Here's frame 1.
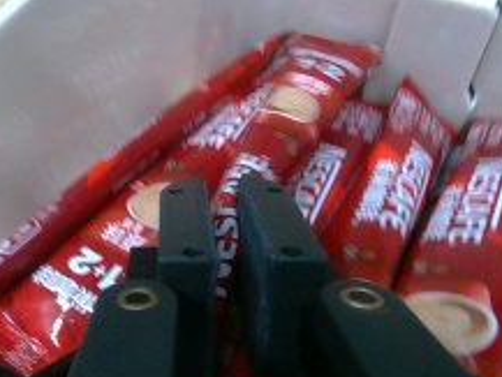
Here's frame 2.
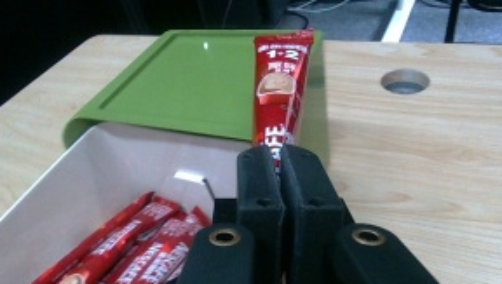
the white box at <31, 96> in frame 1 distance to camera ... 10.6 centimetres
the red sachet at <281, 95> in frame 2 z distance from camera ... 14.8 centimetres
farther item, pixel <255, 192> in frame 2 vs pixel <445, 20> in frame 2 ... pixel <445, 20> in frame 2
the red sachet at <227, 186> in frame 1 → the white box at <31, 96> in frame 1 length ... 4.8 centimetres
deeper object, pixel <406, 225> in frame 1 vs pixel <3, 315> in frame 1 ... pixel <406, 225> in frame 1
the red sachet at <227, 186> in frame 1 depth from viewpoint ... 10.4 centimetres
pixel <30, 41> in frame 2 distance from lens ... 104.9 centimetres
